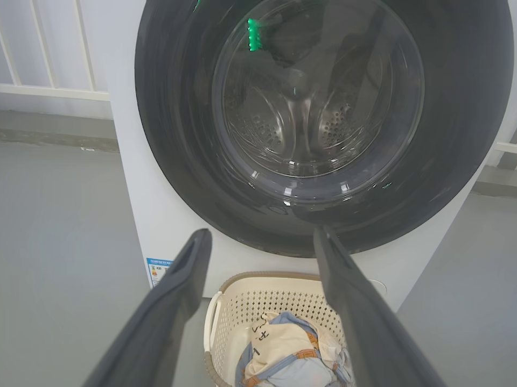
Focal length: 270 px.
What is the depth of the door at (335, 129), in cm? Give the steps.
Physical span ≈ 45.7 cm
Edge pixels: (142, 129), (498, 129)
Span in the image = 498 - 142 = 356 px
Distance = focal length * physical span / span in the image = 270 * 45.7 / 356 = 34.7 cm
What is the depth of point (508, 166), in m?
1.343
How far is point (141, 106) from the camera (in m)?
0.347
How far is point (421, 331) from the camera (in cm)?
58.4
